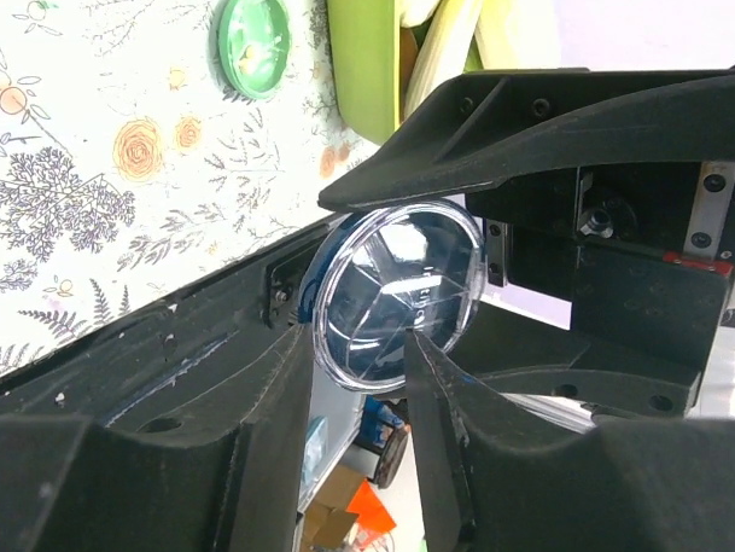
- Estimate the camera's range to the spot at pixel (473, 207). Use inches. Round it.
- The spot at pixel (473, 207) sits about 8 in away.
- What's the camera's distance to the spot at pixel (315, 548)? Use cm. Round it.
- I'd estimate 194 cm.
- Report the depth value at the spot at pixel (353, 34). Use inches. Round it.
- 17 in.
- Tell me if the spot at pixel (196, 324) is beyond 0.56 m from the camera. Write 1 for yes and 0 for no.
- 0
